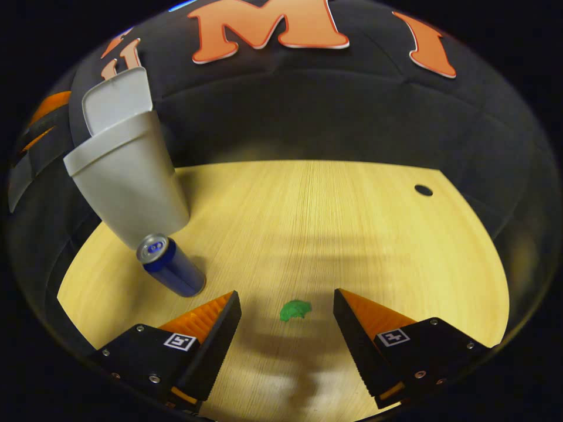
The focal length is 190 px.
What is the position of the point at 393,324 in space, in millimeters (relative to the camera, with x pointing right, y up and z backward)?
(66, -75, -77)

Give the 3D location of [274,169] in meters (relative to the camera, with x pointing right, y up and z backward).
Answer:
(-0.018, 0.120, -0.472)

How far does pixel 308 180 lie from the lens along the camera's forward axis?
0.406 metres

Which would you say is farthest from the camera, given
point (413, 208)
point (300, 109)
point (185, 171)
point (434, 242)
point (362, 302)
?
point (185, 171)

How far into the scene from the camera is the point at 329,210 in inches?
12.45

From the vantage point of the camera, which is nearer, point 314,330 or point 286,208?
point 314,330

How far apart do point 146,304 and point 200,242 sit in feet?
0.509

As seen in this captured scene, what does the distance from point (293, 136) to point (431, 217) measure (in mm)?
376

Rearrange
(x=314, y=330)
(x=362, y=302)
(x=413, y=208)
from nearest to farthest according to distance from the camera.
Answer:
1. (x=362, y=302)
2. (x=314, y=330)
3. (x=413, y=208)

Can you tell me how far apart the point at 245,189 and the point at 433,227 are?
38.7 centimetres

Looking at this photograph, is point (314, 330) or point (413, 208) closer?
point (314, 330)

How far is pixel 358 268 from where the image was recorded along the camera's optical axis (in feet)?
0.717

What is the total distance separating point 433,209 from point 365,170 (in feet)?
0.647

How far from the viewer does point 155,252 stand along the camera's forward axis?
0.522 feet

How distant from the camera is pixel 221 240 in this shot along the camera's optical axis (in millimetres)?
295

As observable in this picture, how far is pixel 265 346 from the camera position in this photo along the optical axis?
5.96 inches

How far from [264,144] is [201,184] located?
21.1cm

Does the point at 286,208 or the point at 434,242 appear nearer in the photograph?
the point at 434,242

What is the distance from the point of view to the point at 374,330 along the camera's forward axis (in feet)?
0.250

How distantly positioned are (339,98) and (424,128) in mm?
234

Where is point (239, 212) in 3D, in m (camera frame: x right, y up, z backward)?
(-0.078, -0.003, -0.346)

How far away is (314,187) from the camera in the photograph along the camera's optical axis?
0.379 metres

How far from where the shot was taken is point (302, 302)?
7.50 inches
